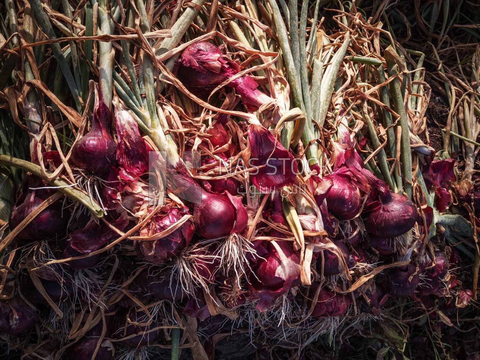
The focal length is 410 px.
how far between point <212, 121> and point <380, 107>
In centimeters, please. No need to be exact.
26
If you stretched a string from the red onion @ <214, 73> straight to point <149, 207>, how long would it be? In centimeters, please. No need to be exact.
18
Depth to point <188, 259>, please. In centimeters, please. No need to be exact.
46
